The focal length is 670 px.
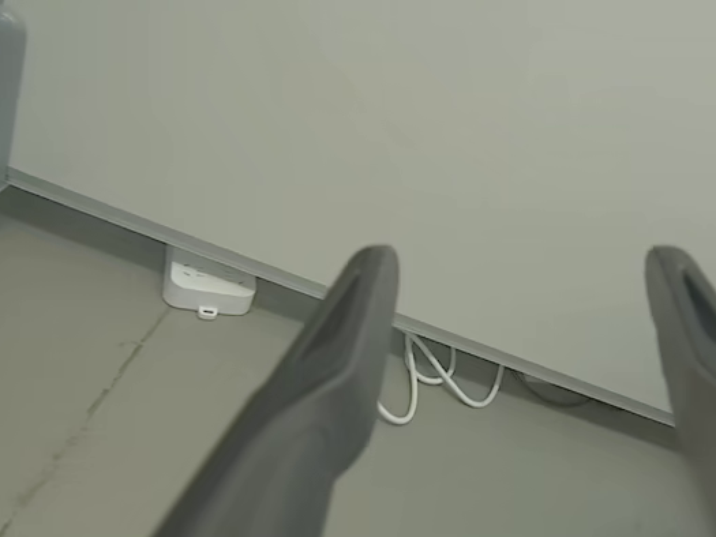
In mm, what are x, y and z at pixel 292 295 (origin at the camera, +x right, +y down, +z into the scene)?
(-78, 32, 902)

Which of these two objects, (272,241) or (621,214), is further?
(272,241)

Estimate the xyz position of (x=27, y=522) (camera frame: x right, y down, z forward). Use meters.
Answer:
(-0.249, 0.196, 0.606)

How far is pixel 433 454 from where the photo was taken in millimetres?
772

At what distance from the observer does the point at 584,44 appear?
57.5cm

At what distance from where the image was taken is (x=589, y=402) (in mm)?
914

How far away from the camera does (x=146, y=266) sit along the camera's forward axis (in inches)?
33.44

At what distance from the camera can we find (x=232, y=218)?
30.05 inches

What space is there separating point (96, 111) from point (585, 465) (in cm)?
68.1

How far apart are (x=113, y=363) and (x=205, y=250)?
0.470 ft

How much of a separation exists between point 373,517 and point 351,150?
0.365 meters

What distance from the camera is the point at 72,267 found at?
813mm

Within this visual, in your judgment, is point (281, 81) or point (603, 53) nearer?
point (603, 53)

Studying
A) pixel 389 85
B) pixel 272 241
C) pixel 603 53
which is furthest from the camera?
pixel 272 241

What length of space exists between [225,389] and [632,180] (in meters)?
0.474

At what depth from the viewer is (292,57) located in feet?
2.109

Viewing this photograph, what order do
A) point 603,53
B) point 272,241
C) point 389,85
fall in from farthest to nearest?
1. point 272,241
2. point 389,85
3. point 603,53

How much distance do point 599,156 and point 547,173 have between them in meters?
0.057

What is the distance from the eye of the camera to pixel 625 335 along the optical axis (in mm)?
767

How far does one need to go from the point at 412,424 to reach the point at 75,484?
0.330 metres

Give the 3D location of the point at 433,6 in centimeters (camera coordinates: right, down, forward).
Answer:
(6.4, -23.6, 58.6)

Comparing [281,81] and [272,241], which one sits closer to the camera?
[281,81]

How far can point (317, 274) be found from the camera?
0.785m
